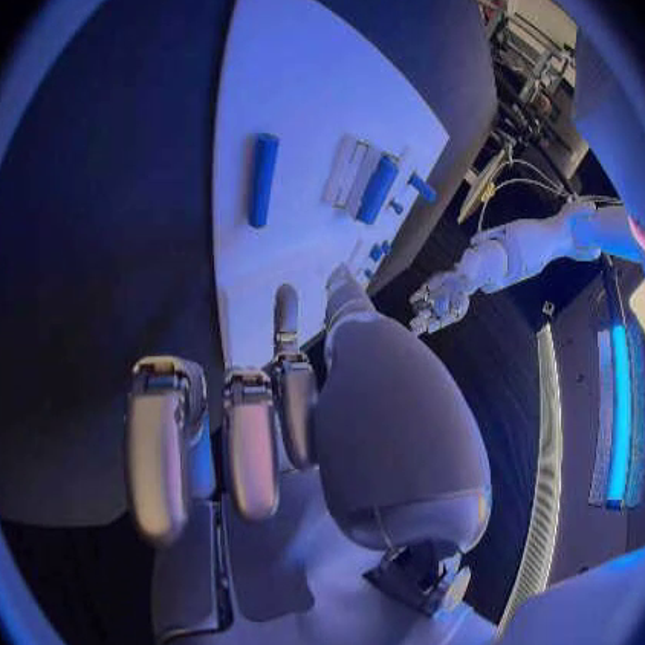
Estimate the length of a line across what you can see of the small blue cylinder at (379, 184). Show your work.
True span: about 6.3 cm
Endpoints: (362, 221), (392, 159)
Span in the image = sqrt((392 - 362)^2 + (221 - 159)^2) = 69 px
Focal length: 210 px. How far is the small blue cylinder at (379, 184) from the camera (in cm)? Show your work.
Distance from the camera = focal length * true span / span in the image = 210 * 6.3 / 69 = 19.2 cm
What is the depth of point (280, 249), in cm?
18.8
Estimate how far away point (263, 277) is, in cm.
19.8
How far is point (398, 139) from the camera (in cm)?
18.7
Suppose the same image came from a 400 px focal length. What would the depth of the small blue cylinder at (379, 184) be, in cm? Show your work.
Distance from the camera = focal length * true span / span in the image = 400 * 6.3 / 69 = 36.5 cm
